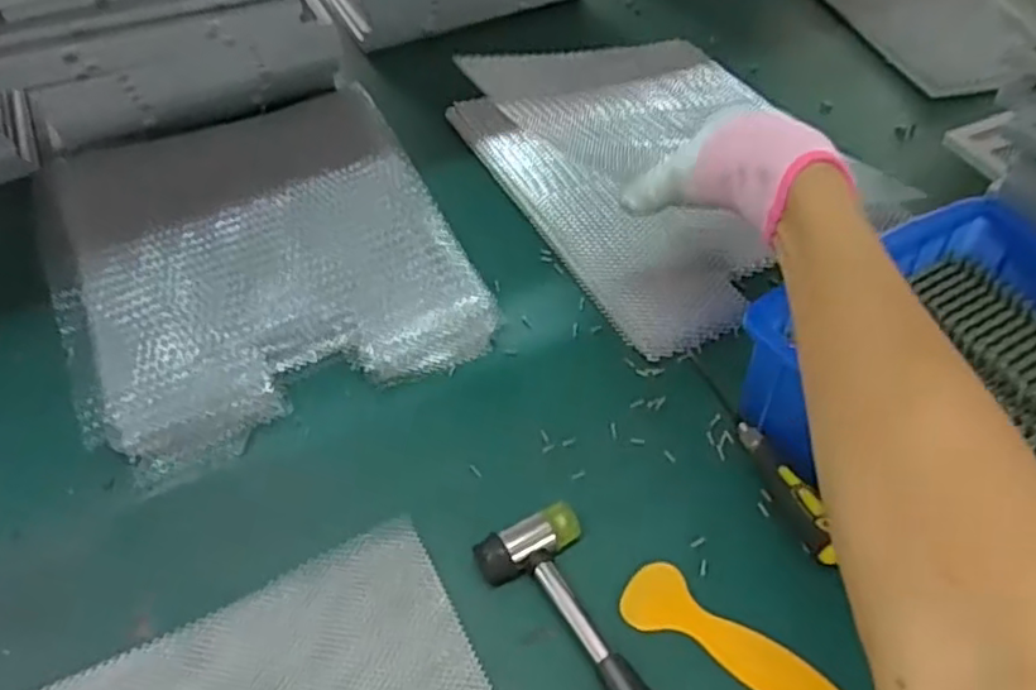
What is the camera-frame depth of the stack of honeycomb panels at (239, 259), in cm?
59.3
